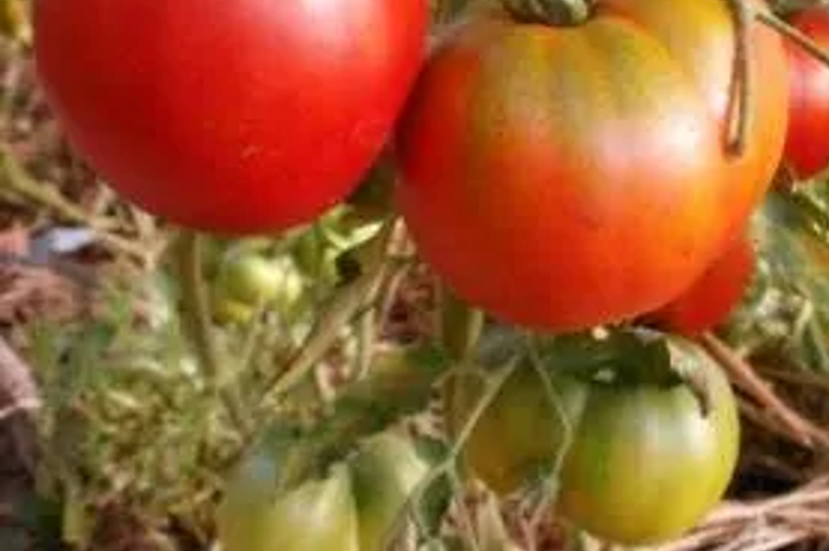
Query: Give me the longest visible dimension of the green tomato at <615, 447>. [inches]
Result: 2.8
Query: Tell me which of the ripening tomato at <588, 148> and the green tomato at <615, 447> sits nearer to the lens.
Result: ripening tomato
Query: How far away from the viewer does the tomato at <231, 43> sit, in inches?
Result: 20.4
